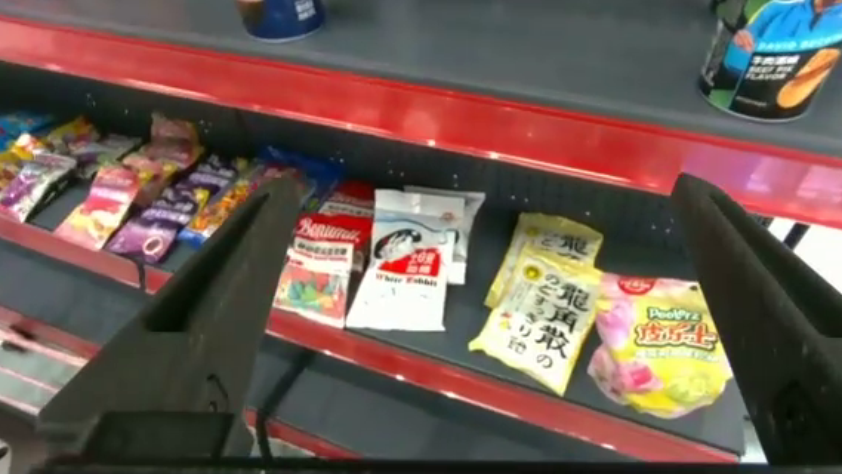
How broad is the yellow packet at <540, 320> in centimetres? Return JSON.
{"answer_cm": 12.2}
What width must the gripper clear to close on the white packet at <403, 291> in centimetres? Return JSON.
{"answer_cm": 11.7}
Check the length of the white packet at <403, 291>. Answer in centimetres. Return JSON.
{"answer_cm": 21.5}
